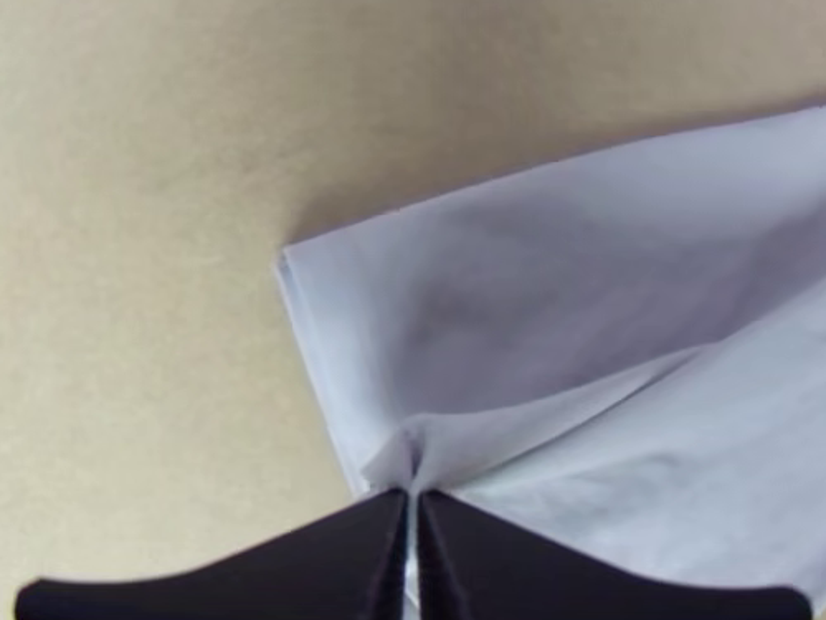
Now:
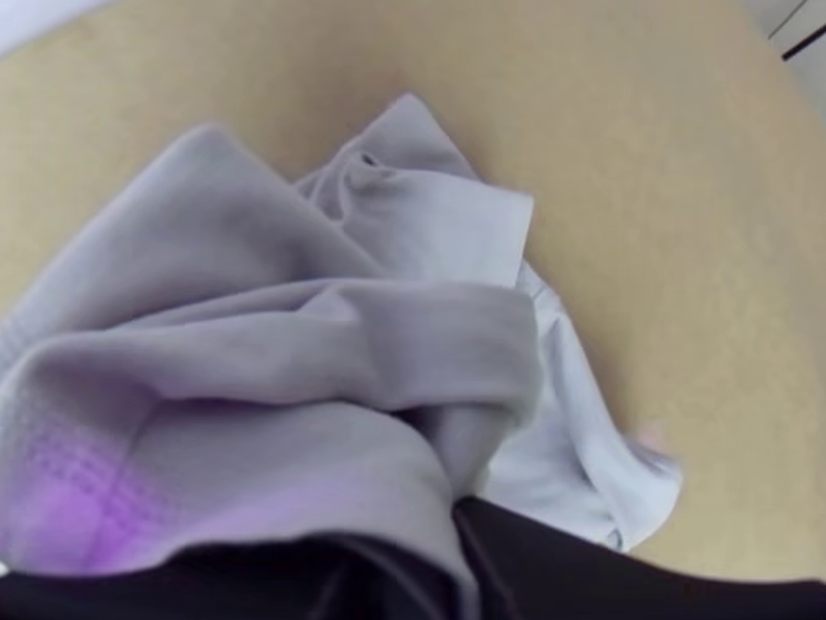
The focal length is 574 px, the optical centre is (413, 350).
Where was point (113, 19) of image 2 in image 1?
out of view
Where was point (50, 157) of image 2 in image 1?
out of view
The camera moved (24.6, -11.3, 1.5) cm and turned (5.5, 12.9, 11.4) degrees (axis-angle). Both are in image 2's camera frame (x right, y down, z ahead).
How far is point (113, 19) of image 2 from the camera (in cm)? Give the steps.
Same point in image 1: out of view, so can't triangulate
Depth by eye ≈ 25.2 cm
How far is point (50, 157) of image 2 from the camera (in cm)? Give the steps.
Same point in image 1: out of view, so can't triangulate
Depth by eye ≈ 23.1 cm
